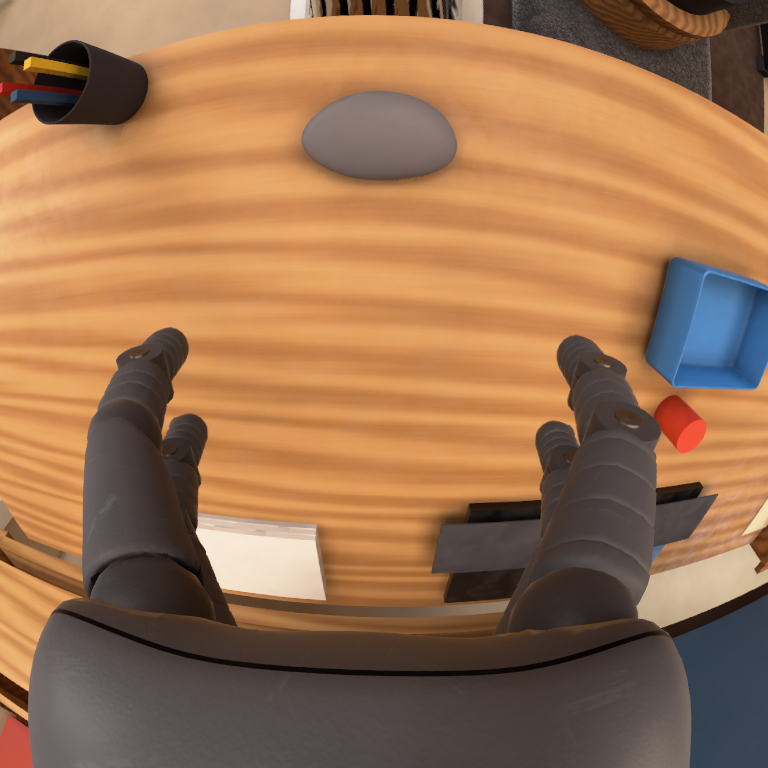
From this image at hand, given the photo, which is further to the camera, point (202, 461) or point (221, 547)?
point (221, 547)

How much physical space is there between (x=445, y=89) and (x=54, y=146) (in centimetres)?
42.1

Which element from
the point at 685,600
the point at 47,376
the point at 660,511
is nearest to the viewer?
the point at 47,376

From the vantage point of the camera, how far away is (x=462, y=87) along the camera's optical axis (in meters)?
0.260

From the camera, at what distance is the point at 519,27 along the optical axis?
0.655m

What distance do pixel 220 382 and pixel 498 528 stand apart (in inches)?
15.74

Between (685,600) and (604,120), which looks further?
(685,600)

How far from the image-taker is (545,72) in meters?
0.245

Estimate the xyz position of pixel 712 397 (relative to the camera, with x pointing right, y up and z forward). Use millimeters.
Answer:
(477, -20, 415)

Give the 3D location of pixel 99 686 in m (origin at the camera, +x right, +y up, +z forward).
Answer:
(-0.026, -0.028, 0.021)

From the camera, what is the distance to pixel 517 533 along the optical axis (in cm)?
48.8

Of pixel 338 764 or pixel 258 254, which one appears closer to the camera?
pixel 338 764

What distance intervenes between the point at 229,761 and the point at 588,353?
0.125 m

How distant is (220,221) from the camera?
319 mm

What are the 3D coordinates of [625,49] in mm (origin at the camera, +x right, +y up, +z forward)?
(673, 932, 624)

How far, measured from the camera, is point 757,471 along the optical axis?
1.654ft

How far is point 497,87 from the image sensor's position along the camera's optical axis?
257 mm

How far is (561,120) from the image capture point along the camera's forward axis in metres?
0.268

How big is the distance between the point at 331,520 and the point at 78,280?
0.457m

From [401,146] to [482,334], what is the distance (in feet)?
0.648

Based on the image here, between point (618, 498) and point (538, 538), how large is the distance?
524mm

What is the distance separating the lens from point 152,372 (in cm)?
9.3

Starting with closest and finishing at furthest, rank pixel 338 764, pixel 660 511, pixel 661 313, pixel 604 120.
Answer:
1. pixel 338 764
2. pixel 604 120
3. pixel 661 313
4. pixel 660 511
